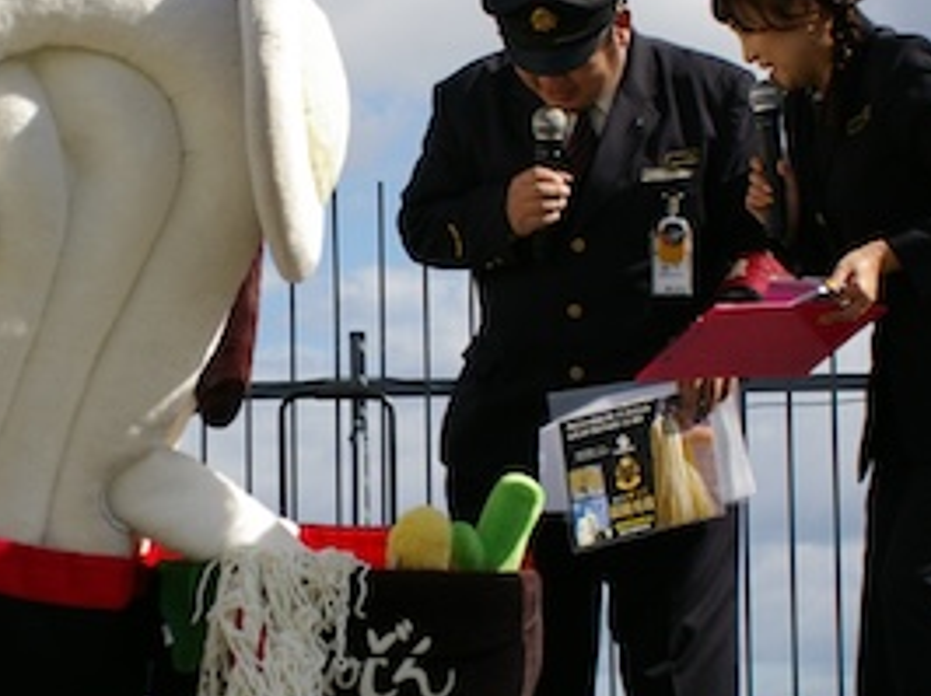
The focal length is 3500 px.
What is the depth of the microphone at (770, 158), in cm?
560.0
